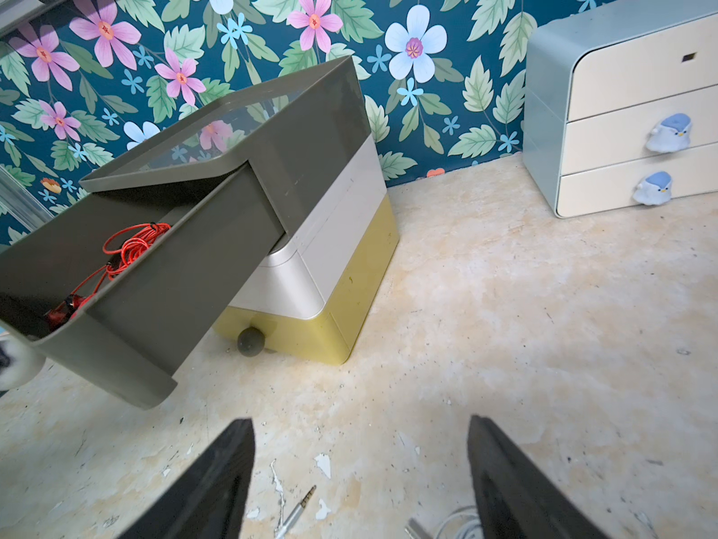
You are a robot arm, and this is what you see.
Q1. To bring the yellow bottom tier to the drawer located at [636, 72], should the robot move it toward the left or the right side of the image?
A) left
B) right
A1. B

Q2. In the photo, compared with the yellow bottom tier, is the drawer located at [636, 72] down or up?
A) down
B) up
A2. B

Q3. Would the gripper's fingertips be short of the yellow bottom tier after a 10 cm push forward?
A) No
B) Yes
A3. B

